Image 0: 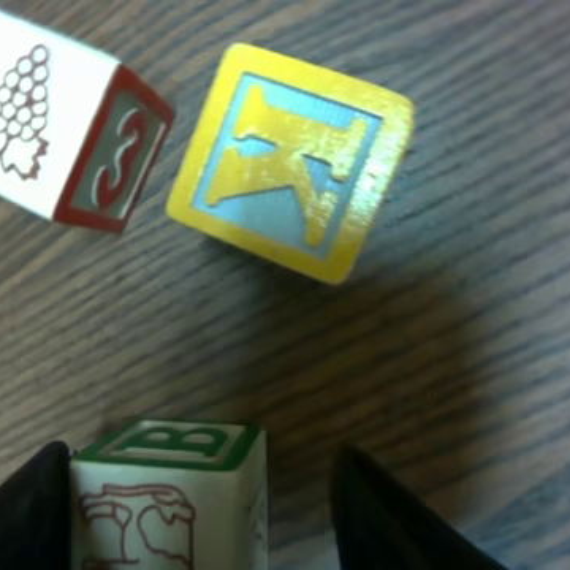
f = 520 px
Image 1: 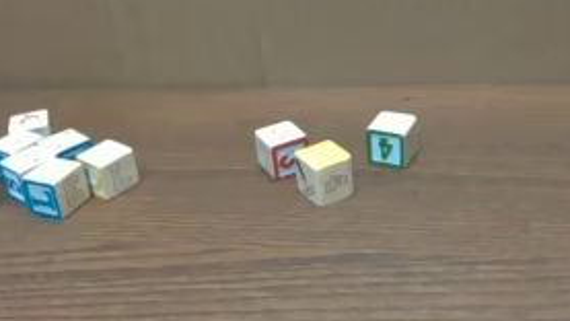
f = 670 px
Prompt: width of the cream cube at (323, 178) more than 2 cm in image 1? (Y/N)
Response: Y

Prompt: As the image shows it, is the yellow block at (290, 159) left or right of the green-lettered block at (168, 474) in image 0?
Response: right

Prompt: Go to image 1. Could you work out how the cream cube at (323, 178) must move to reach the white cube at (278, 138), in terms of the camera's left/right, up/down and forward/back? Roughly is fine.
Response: left: 3 cm / up: 2 cm / forward: 4 cm

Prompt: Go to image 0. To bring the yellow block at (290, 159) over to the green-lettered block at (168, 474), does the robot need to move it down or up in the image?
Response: down

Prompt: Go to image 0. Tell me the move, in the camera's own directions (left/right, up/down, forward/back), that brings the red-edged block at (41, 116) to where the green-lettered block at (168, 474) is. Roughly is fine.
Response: right: 2 cm / down: 6 cm / back: 1 cm

